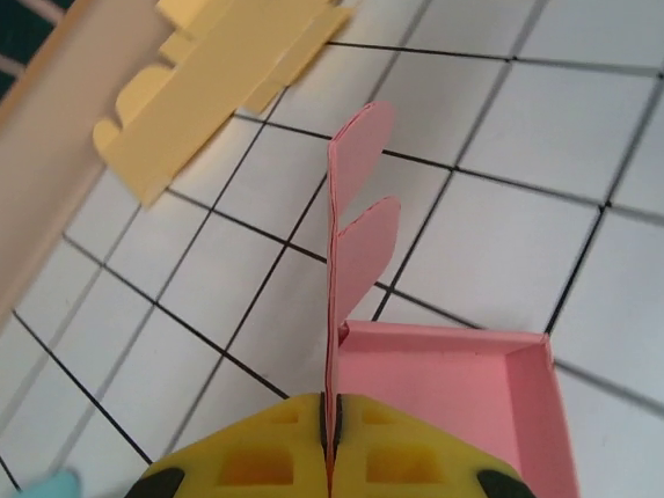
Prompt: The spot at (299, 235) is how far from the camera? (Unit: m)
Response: 0.370

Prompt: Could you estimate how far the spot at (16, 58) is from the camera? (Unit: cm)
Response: 46.9

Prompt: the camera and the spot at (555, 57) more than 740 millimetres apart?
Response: No.

